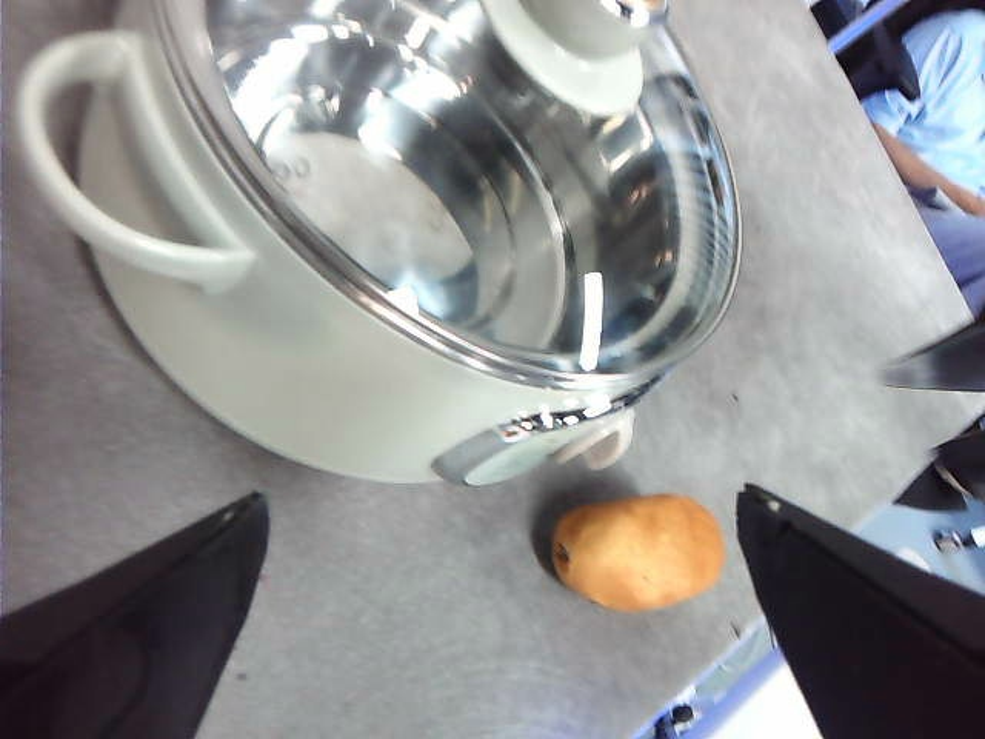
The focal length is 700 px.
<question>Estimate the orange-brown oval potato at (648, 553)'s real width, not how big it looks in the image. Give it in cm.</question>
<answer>About 5.4 centimeters</answer>
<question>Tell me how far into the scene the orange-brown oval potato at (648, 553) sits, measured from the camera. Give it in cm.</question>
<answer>About 34.6 centimeters</answer>
